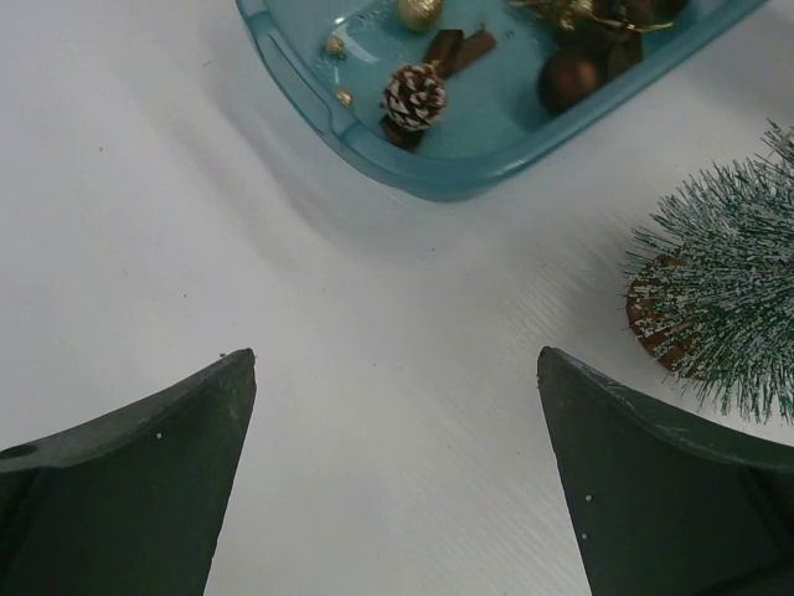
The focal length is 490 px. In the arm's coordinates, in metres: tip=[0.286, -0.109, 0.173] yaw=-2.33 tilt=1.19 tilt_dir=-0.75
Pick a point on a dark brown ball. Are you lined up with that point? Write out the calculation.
Dark brown ball: pixel (572, 77)
Spot straight below the gripper: (407, 409)
Error right in the picture ~ 0.114 m
Error up in the picture ~ 0.212 m
Picture right, in the arm's axes = (cos(yaw), sin(yaw)) = (cos(-2.33), sin(-2.33)) = (-0.688, -0.725)
Picture up, in the arm's axes = (-sin(yaw), cos(yaw)) = (0.725, -0.688)
Move = error right * picture right + error up * picture up = 0.114 * (-0.688, -0.725) + 0.212 * (0.725, -0.688) = (0.075, -0.229) m
New position = tip + move = (0.286, -0.109) + (0.075, -0.229) = (0.361, -0.338) m
Length of the move = sqrt(0.075**2 + (-0.229)**2) = 0.241 m
Lined up (within 0.02 m)? 0.241 >= 0.02, so no
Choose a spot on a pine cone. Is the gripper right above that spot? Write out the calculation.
Pine cone: pixel (414, 93)
Spot straight below the gripper: (407, 409)
Error right in the picture ~ 0.008 m
Error up in the picture ~ 0.204 m
Picture right, in the arm's axes = (cos(yaw), sin(yaw)) = (cos(-2.33), sin(-2.33)) = (-0.688, -0.725)
Picture up, in the arm's axes = (-sin(yaw), cos(yaw)) = (0.725, -0.688)
Move = error right * picture right + error up * picture up = 0.008 * (-0.688, -0.725) + 0.204 * (0.725, -0.688) = (0.142, -0.146) m
New position = tip + move = (0.286, -0.109) + (0.142, -0.146) = (0.428, -0.255) m
Length of the move = sqrt(0.142**2 + (-0.146)**2) = 0.204 m
Lined up (within 0.02 m)? 0.204 >= 0.02, so no
